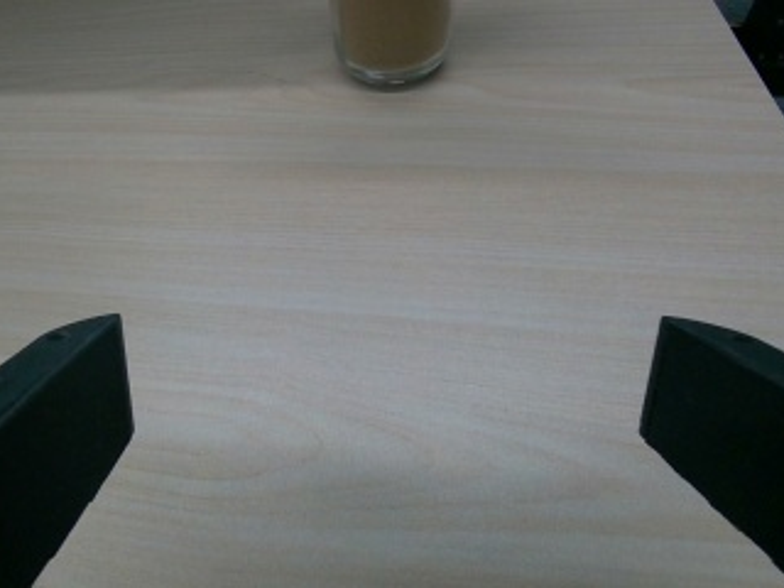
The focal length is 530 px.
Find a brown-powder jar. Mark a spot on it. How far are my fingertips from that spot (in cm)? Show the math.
Where the fingertips would meet: at (376, 334), depth: about 11.2 cm
Brown-powder jar: at (390, 30), depth: about 22.7 cm
Forward = object depth - fingertip depth = 22.7 - 11.2 = 11.5 cm
Right of the fingertips: about 1.6 cm
Down from the fingertips: about -12.2 cm
Straight-line distance = sqrt(forward^2 + right^2 + down^2) = sqrt(11.5^2 + 1.6^2 + (-12.2)^2) = 16.8 cm
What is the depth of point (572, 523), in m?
0.12
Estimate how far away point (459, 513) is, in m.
0.13
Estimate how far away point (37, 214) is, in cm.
21.8
